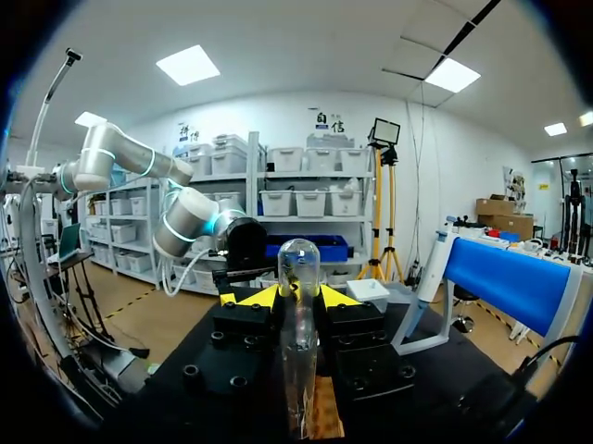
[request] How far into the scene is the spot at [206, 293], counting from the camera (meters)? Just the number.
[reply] 2.04
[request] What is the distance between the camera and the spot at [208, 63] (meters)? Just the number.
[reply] 1.44
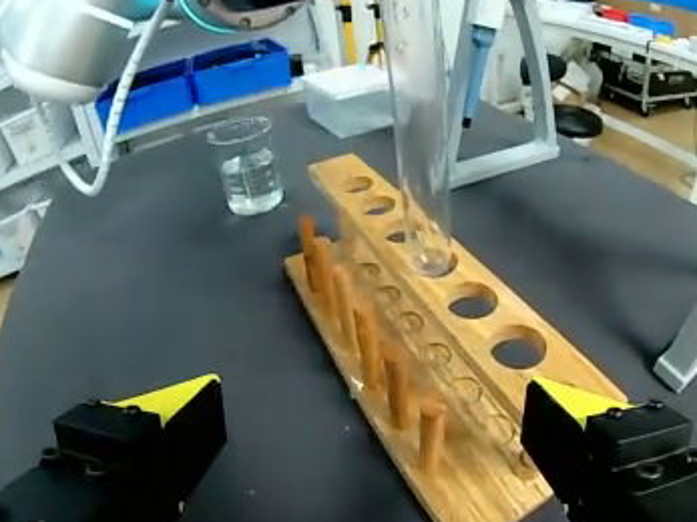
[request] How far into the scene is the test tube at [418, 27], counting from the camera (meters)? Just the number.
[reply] 0.12
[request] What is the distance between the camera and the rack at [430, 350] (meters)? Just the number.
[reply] 0.24
